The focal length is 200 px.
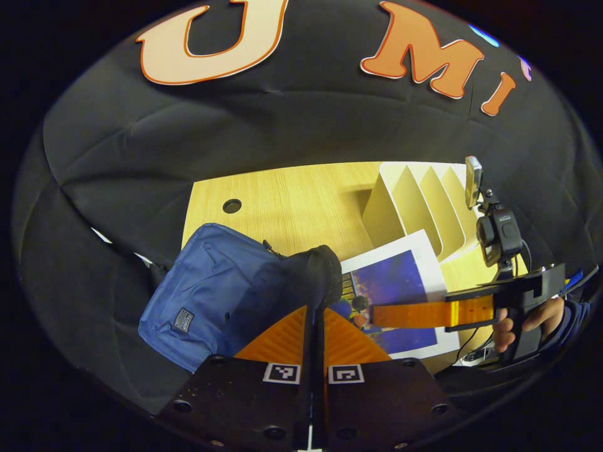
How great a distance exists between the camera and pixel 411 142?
1.893 feet

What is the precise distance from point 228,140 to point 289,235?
0.34 m

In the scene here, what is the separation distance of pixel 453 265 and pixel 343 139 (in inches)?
21.37

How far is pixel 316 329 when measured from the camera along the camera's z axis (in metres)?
0.11

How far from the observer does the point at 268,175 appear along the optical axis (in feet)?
2.17

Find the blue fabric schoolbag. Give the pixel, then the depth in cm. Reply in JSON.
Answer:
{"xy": [210, 301], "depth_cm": 31.4}

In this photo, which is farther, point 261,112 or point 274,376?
point 261,112

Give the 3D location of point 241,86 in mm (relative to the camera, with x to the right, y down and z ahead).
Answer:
(-133, -342, 322)

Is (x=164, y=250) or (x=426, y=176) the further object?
(x=164, y=250)

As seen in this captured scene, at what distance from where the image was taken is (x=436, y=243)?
1.150ft

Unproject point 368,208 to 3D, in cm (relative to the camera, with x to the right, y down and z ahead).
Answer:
(17.5, -5.3, 50.5)

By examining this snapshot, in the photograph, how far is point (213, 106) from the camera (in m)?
0.35

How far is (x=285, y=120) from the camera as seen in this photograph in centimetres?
45.1

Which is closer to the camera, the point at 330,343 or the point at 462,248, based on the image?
the point at 330,343

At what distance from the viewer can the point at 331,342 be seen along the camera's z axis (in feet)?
0.30

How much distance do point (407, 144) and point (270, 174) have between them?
0.50 meters

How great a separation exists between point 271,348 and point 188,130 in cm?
54.4

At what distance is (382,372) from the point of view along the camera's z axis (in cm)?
5.7
